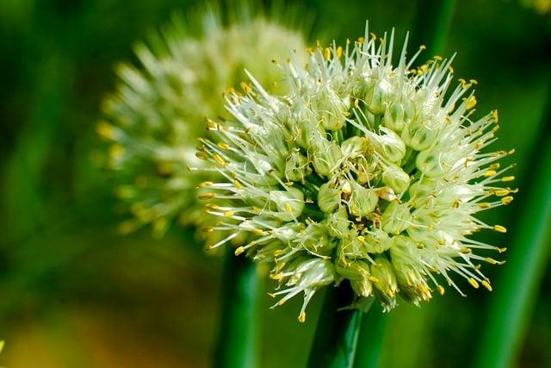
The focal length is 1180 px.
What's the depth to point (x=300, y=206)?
7.4 inches
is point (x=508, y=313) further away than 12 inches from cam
no
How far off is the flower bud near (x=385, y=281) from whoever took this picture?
7.1 inches
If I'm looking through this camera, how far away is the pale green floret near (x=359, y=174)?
7.3 inches
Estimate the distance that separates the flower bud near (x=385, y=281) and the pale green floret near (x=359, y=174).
0.7 inches
